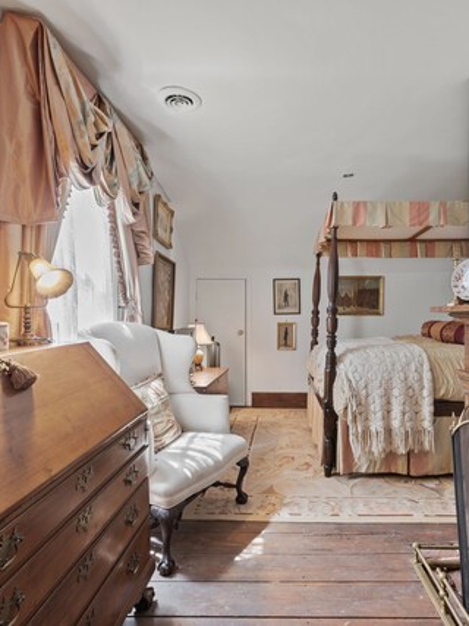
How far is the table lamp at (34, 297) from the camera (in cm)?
139.9
